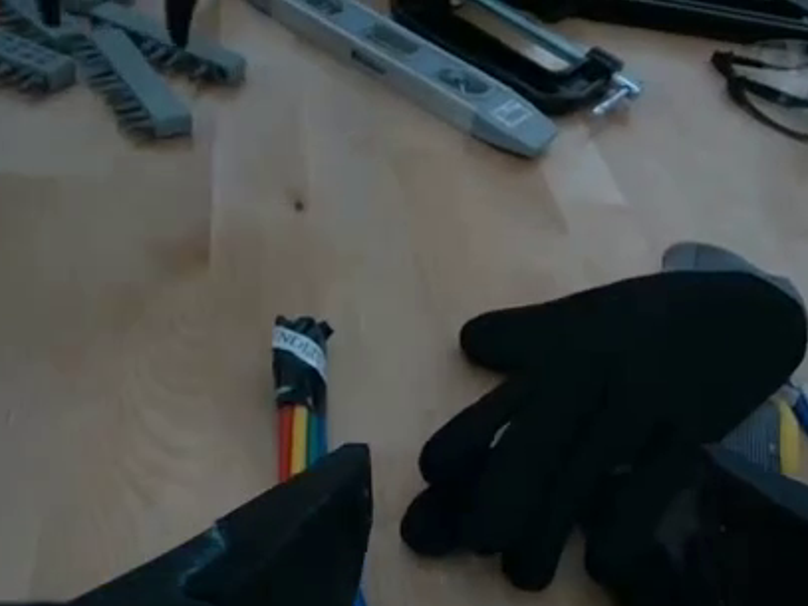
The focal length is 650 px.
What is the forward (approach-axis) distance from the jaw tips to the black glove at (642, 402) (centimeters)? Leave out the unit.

10.5

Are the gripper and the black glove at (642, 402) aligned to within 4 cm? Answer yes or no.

no

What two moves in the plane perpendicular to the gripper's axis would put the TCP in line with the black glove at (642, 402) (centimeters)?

right: 4.7 and down: 3.6

